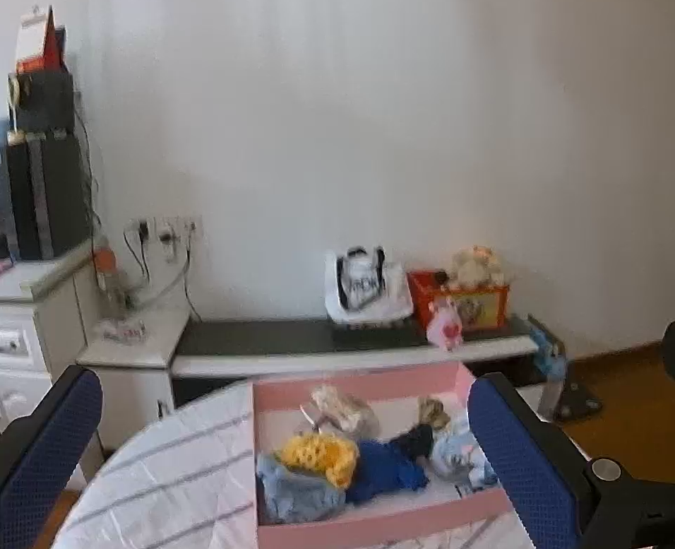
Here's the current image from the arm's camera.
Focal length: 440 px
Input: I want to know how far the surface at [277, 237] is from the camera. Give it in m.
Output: Looks like 1.455 m.
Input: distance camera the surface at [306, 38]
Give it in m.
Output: Depth: 1.263 m.
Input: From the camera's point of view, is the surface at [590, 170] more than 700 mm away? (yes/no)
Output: yes
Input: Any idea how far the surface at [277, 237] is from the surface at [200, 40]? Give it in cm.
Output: That's roughly 70.8 cm.
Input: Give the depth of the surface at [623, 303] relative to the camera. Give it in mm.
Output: I'd estimate 1777 mm.
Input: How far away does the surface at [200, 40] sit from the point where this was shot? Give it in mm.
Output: 1216 mm from the camera.
